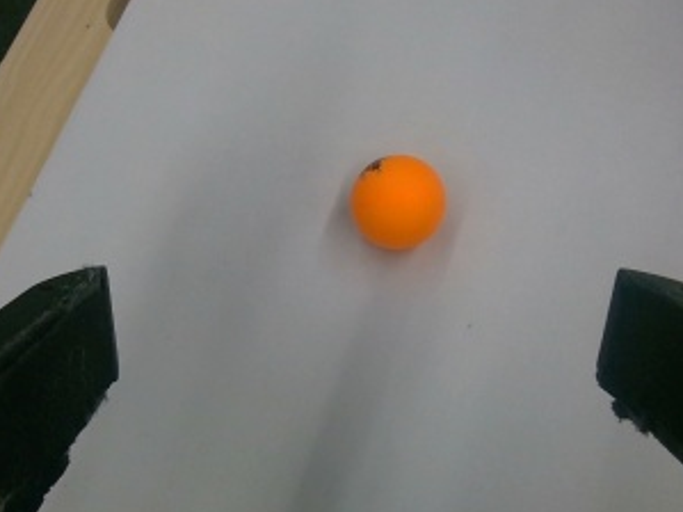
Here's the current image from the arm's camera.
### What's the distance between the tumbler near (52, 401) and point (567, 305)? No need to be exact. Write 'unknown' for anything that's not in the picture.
unknown

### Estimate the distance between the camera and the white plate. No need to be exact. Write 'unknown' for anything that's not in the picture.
unknown

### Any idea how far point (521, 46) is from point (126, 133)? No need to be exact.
0.22 meters

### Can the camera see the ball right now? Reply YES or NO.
YES

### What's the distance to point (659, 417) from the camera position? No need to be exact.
0.07 meters

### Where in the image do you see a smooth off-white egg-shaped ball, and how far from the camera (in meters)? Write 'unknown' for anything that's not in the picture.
unknown

